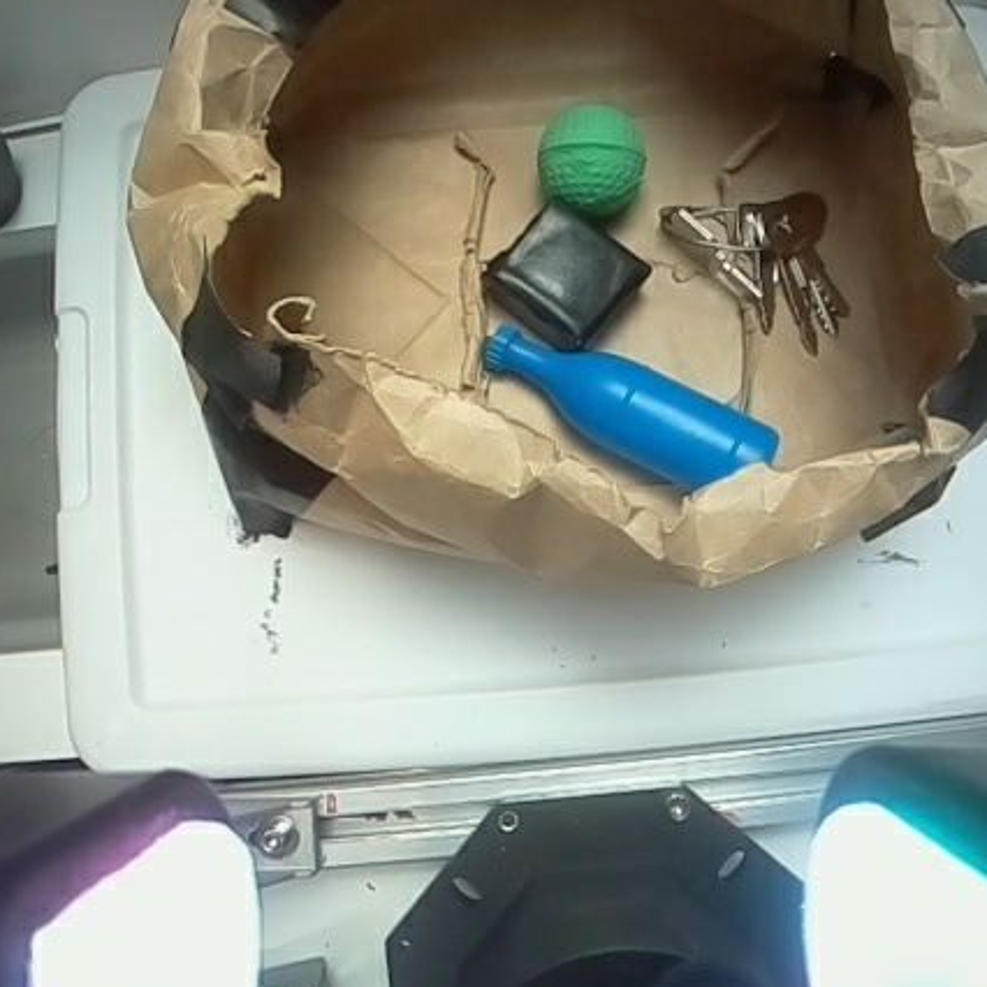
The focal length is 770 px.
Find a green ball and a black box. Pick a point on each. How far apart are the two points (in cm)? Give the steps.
Green ball: at (594, 156), depth ≈ 26.9 cm
Black box: at (566, 272), depth ≈ 27.9 cm
Offset across the image ≈ 4.0 cm
Depth offset = 27.9 - 26.9 = 1.0 cm
Straight-line distance = sqrt(offset across the image^2 + depth offset^2) = sqrt(4.0^2 + 1.0^2) = 4.1 cm
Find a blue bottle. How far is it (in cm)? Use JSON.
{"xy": [631, 406], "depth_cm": 27.1}
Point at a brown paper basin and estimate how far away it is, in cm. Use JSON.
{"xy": [566, 480], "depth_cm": 17.7}
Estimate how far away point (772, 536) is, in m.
0.191
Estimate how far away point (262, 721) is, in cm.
28.9
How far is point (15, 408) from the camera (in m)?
0.331
